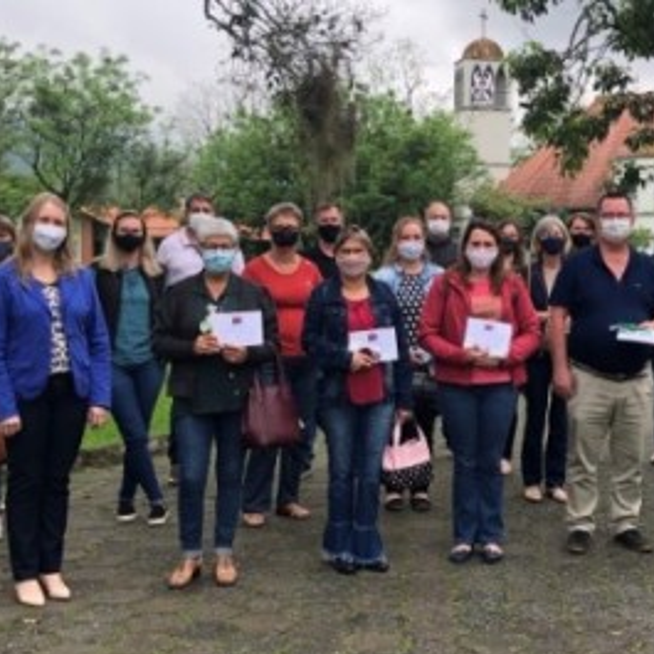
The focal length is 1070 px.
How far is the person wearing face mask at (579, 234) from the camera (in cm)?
837.5
